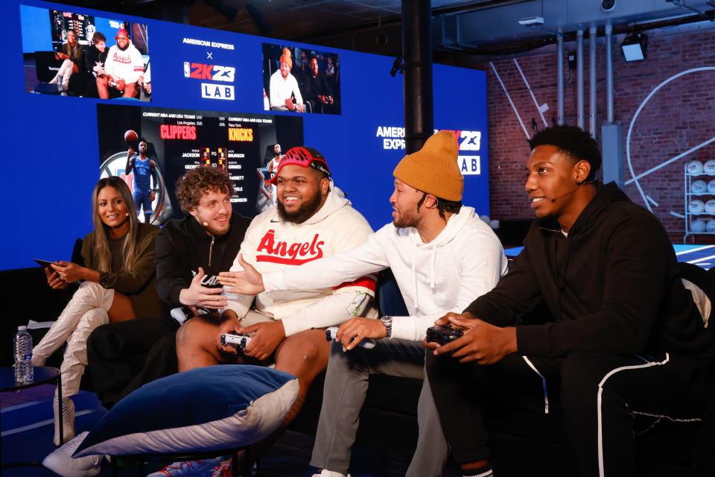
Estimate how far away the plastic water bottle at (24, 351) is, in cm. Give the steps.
Edge pixels: (22, 325), (24, 385)
Physical size ~ 24.5 cm
Size in pixels = sqrt((24 - 22)**2 + (385 - 325)**2) = 60 px
Focal length ~ 670 px
Distance = focal length * physical size / size in pixels = 670 * 24.5 / 60 = 273.6 cm
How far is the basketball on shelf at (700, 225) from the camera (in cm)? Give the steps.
Edge pixels: (689, 225), (714, 225)
Physical size ~ 36.8 cm
Size in pixels = 714 - 689 = 25 px
Distance = focal length * physical size / size in pixels = 670 * 36.8 / 25 = 986.2 cm
